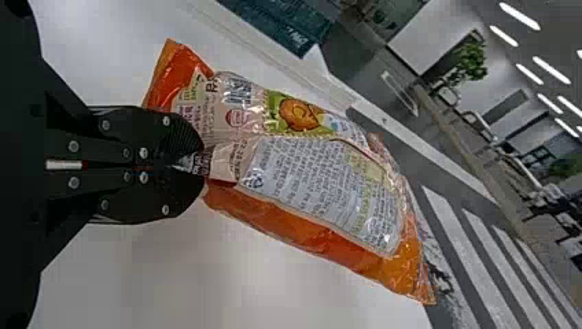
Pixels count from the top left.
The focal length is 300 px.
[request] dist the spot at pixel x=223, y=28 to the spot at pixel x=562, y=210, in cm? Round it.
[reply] Approximately 885 cm.
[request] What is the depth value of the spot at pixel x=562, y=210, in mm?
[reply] The camera is 6739 mm from the spot at pixel x=562, y=210.
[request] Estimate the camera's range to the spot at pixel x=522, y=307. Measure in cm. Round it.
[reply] Maybe 298 cm.
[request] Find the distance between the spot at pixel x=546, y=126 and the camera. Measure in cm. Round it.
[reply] Roughly 1060 cm from the viewpoint.
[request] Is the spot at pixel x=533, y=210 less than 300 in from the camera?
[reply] yes
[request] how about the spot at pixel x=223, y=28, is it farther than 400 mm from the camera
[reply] yes
